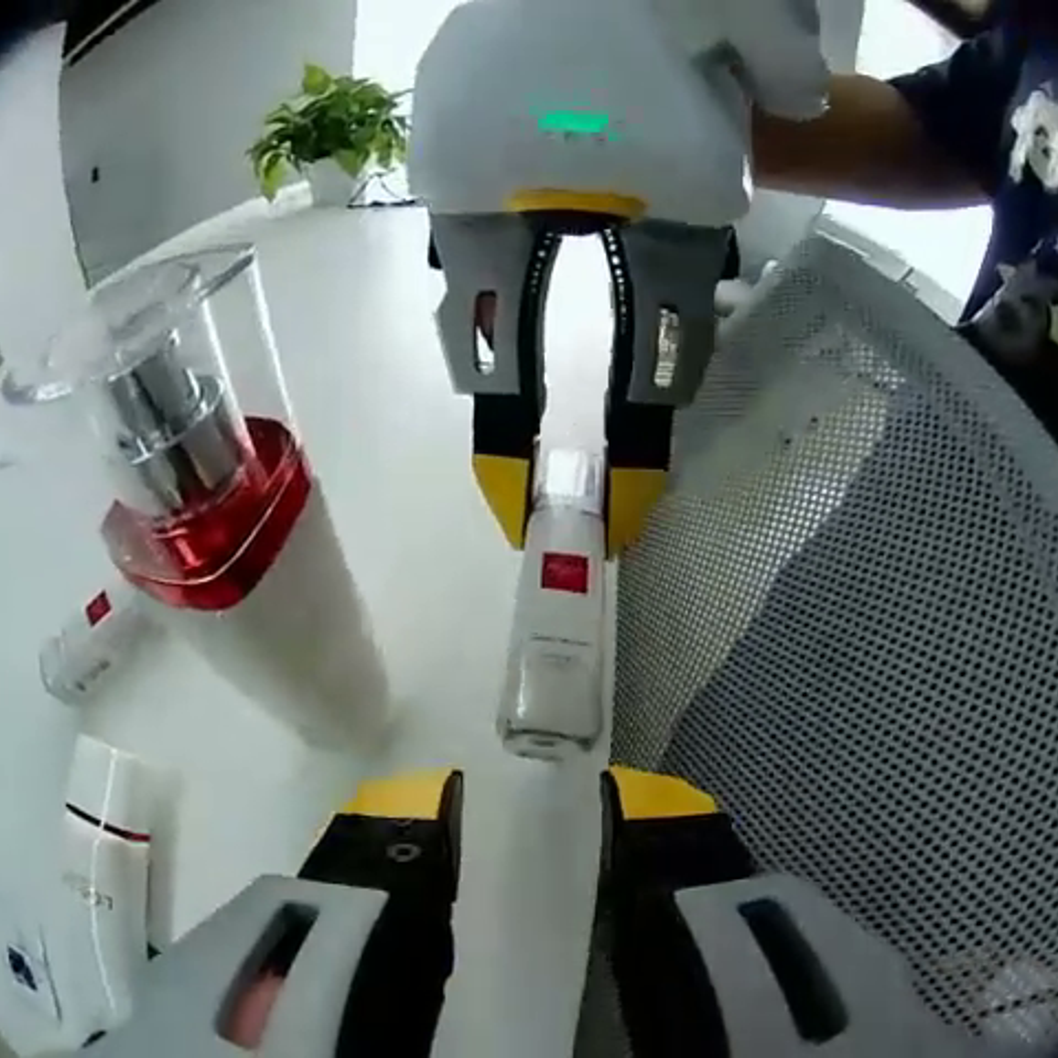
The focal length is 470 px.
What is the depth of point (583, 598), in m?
0.145
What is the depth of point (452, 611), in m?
0.204
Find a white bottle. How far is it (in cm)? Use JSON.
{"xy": [554, 710], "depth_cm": 12.1}
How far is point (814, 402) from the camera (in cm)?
17.5
